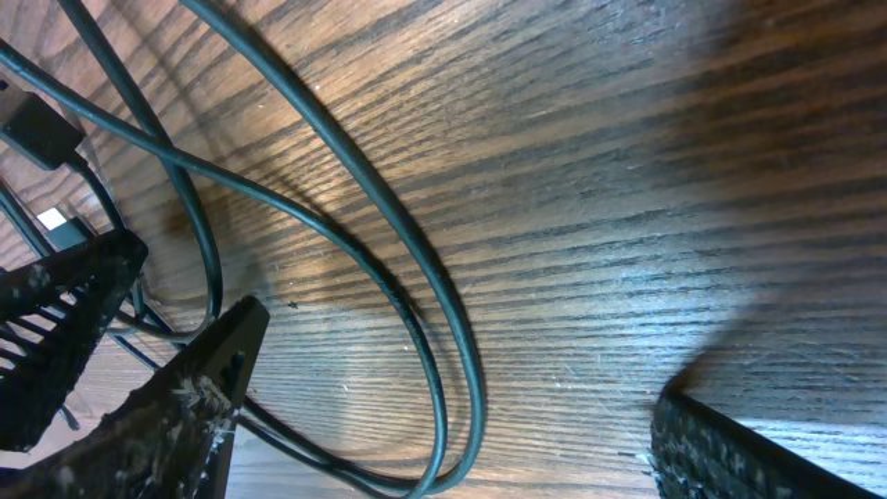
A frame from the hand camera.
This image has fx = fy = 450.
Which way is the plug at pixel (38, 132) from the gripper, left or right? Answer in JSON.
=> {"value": "left"}
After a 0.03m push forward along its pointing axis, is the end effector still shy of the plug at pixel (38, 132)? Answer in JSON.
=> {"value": true}
